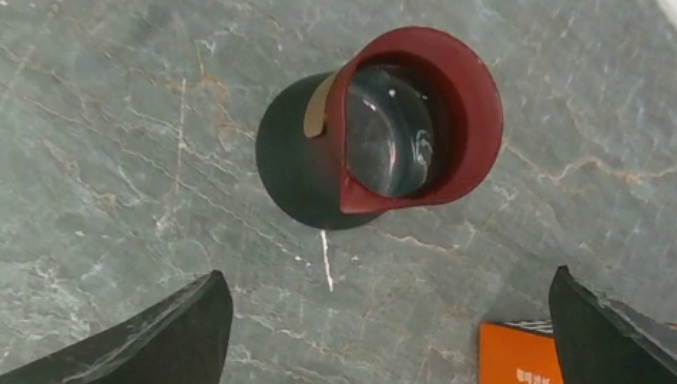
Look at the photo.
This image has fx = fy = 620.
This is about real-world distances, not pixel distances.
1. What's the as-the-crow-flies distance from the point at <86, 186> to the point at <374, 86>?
approx. 16.4 centimetres
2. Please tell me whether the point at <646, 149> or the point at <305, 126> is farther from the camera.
the point at <646, 149>
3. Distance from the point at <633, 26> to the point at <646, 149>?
approx. 9.3 centimetres
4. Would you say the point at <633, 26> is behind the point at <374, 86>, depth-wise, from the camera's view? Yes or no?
yes
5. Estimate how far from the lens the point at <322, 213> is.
approx. 33.7 centimetres
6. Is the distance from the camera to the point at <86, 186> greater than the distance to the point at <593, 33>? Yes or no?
no
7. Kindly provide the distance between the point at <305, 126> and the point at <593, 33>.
approx. 26.3 centimetres
